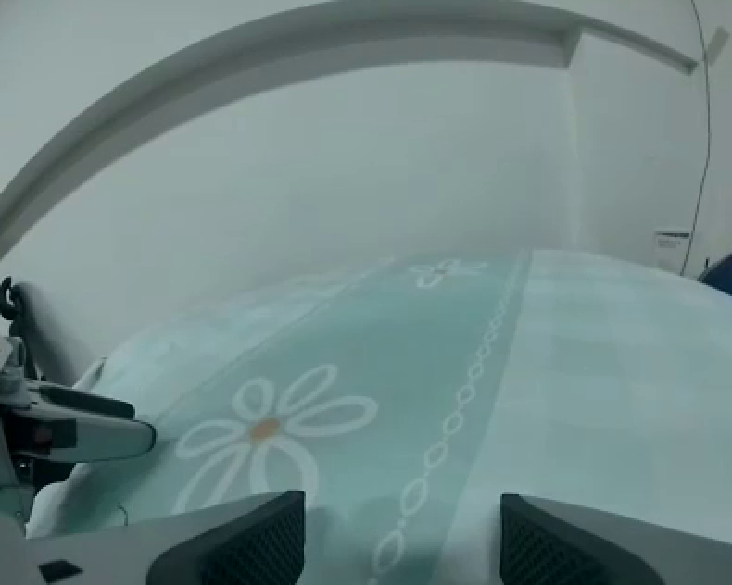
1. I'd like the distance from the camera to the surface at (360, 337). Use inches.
Estimated at 10.8 inches.
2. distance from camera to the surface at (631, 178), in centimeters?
It's roughly 76.7 centimeters from the lens.
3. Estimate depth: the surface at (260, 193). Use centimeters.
I'd estimate 88.3 centimeters.
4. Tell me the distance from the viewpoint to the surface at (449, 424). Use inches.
Its depth is about 5.5 inches.
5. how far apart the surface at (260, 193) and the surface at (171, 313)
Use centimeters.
55.0 centimeters
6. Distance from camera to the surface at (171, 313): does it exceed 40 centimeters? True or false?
true
